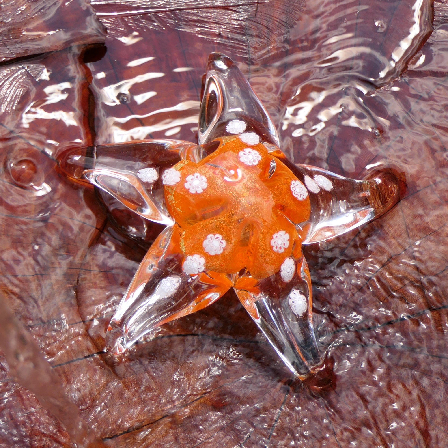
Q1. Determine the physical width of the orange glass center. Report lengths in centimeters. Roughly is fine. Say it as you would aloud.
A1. Five centimetres.

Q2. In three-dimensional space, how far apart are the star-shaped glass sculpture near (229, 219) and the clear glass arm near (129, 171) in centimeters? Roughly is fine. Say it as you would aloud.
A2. Four centimetres.

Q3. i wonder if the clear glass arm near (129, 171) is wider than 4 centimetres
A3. No.

